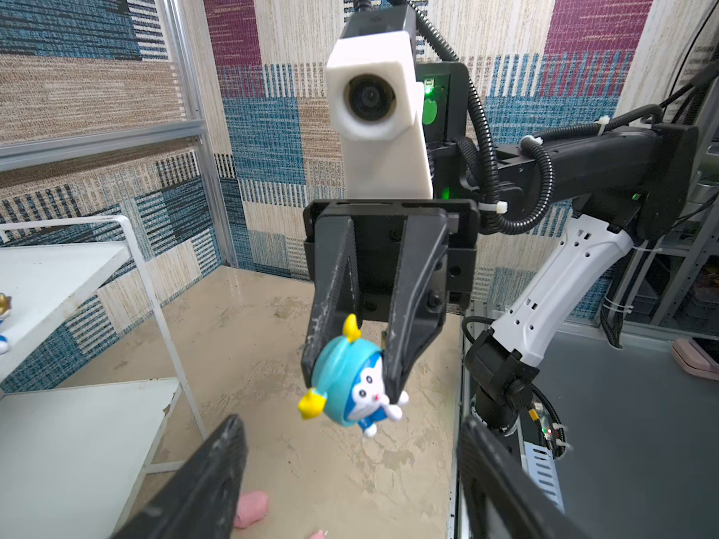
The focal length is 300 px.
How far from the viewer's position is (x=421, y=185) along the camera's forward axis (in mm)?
167

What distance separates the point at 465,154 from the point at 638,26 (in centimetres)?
50.8

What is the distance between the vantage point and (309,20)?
59.3 cm

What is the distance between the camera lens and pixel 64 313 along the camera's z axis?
0.209 m

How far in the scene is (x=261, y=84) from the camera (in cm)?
68.5

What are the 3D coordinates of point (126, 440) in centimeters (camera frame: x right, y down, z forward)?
(-23.6, 16.2, 30.7)

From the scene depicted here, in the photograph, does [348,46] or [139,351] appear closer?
[348,46]

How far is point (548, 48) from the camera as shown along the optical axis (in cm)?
50.7

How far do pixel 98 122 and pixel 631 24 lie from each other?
94.4 cm

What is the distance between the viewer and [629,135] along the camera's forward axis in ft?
0.984

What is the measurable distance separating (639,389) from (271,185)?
88.3 cm

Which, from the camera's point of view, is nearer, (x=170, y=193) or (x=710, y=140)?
(x=710, y=140)

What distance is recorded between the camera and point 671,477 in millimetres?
437

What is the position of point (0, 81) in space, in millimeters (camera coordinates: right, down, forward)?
(-548, -268, 442)

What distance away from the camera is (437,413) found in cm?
51.9

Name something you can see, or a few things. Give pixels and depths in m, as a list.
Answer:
- teal-hooded figurine [351, 382]: 0.100 m

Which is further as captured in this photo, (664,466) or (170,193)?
(170,193)

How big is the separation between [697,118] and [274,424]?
2.713ft
